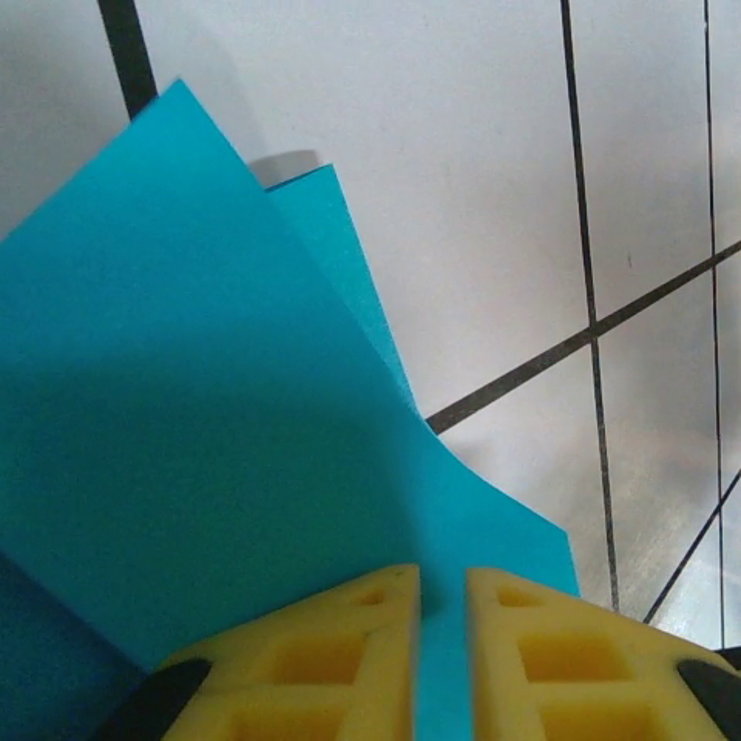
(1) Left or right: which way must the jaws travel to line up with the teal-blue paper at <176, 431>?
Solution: left
